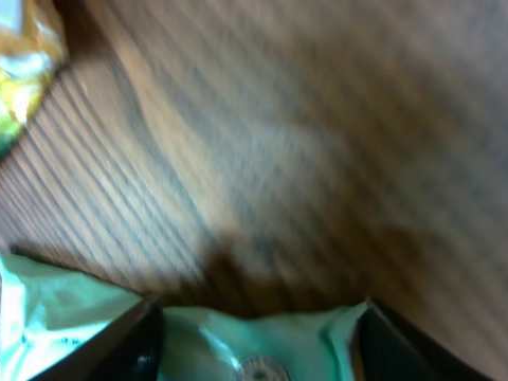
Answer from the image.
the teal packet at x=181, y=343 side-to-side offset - Left 21 mm
